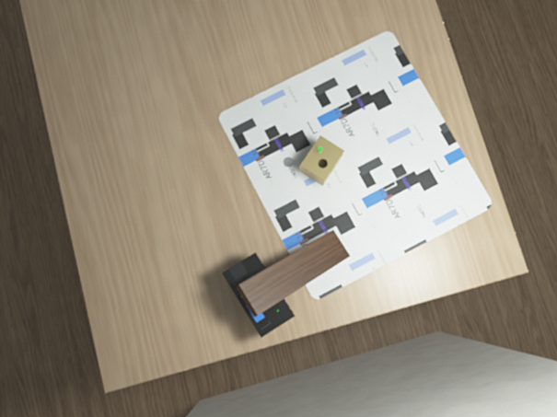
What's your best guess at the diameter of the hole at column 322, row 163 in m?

0.019 m

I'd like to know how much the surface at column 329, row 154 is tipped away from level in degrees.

1 deg

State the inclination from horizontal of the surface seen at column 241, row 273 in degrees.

0 deg

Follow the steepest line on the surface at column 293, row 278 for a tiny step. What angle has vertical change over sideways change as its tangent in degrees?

26 deg

